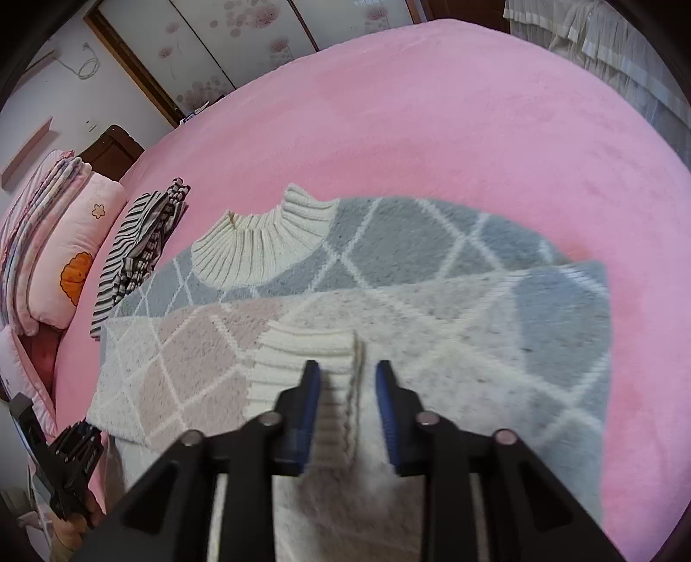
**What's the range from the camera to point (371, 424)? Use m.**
0.12 m.

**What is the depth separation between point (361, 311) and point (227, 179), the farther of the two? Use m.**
0.18 m.

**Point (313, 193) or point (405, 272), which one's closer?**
Point (405, 272).

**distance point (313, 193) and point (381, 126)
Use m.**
0.12 m.

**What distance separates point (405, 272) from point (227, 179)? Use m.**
0.33 m.

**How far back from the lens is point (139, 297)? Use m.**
0.27 m.

